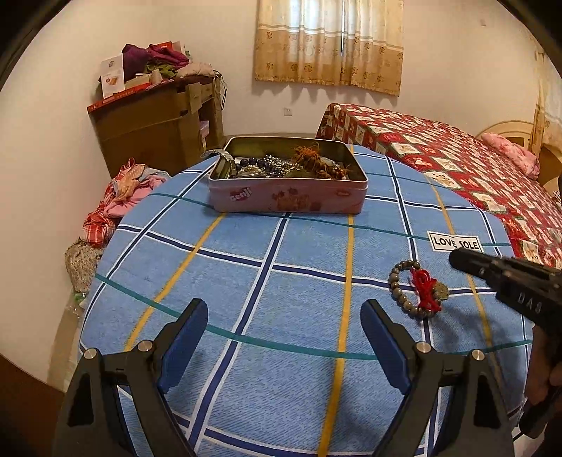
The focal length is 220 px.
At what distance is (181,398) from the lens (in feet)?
0.35

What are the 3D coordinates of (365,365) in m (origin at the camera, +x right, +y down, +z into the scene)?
(0.060, 0.090, 0.131)

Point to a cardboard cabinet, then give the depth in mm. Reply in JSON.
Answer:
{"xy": [151, 120], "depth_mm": 836}

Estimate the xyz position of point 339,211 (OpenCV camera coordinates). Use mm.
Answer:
(71, -39, 266)

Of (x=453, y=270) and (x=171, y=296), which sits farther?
(x=453, y=270)

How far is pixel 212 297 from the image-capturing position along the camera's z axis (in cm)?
17.5

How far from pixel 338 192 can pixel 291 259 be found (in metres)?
0.10

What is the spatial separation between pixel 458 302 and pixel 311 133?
2281mm

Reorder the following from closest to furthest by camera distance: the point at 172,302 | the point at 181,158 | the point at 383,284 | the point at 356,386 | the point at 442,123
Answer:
1. the point at 356,386
2. the point at 172,302
3. the point at 383,284
4. the point at 181,158
5. the point at 442,123

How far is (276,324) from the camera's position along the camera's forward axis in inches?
6.34

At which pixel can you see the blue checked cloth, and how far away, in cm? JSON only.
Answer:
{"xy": [246, 298], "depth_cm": 17.7}

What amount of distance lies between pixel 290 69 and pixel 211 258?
2101mm

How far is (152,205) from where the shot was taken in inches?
10.40

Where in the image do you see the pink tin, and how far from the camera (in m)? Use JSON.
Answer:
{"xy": [288, 200], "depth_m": 0.256}

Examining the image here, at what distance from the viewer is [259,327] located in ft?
0.52

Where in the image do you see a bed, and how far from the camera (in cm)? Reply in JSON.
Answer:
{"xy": [456, 158], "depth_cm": 51.2}

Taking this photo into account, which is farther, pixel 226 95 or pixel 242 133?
pixel 242 133

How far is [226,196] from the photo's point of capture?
252mm

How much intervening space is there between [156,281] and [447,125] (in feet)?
6.91

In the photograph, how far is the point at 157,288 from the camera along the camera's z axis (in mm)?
173

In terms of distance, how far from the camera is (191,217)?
0.830 ft
